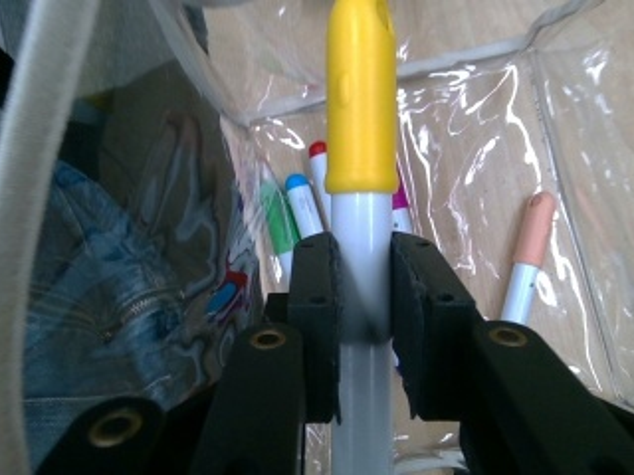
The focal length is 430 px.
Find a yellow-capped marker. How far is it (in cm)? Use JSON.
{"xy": [361, 34], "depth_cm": 10.2}
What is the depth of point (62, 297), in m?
0.265
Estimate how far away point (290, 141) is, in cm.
28.2
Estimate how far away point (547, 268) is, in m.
0.270
